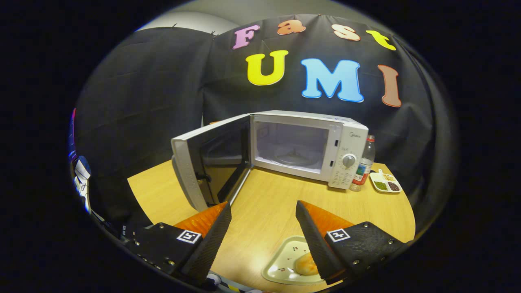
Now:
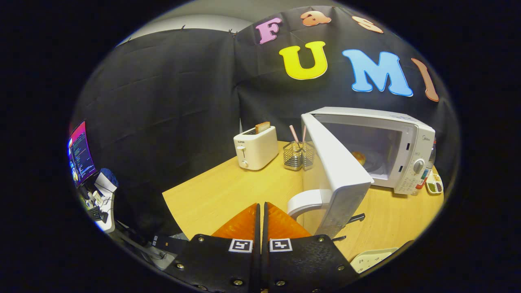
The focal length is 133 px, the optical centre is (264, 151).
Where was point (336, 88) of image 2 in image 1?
[288, 93]
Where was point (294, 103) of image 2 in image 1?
[250, 106]
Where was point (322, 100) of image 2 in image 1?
[275, 104]
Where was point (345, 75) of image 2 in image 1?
[299, 82]
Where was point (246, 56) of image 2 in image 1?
[217, 59]
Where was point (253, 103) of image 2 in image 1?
[214, 104]
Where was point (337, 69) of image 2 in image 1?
[294, 76]
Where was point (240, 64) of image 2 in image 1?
[211, 67]
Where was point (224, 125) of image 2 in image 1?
[187, 123]
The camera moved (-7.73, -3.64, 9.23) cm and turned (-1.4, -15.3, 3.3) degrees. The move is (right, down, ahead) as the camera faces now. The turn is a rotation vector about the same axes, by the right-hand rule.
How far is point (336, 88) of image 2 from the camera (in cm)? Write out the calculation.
Same point in image 1: (288, 93)
Lens distortion: too large to triangulate
Depth ≈ 54.8 cm
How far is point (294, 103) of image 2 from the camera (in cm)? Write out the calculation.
Same point in image 1: (250, 106)
Lens distortion: too large to triangulate
Depth ≈ 74.8 cm
